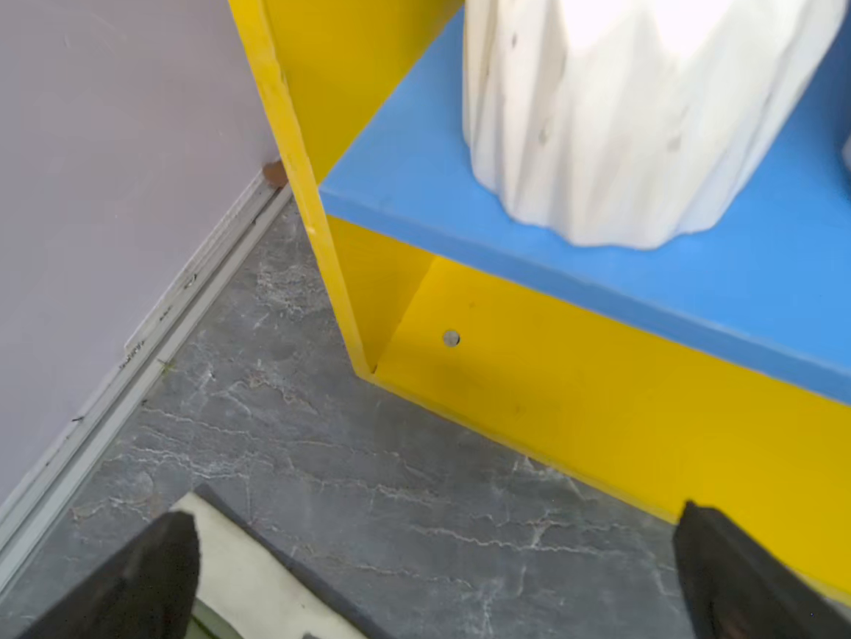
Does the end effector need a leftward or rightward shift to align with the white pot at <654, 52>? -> right
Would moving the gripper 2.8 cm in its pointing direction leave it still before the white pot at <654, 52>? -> yes
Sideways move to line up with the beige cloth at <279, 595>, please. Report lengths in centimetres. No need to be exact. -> left 6 cm
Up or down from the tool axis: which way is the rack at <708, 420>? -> down
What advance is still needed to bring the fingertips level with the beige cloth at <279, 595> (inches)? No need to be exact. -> 3 in
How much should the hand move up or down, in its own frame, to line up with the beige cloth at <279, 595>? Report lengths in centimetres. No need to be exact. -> down 13 cm
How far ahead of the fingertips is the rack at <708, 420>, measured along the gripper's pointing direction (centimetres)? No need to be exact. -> 12 cm
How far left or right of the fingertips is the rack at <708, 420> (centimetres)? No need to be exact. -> right 14 cm
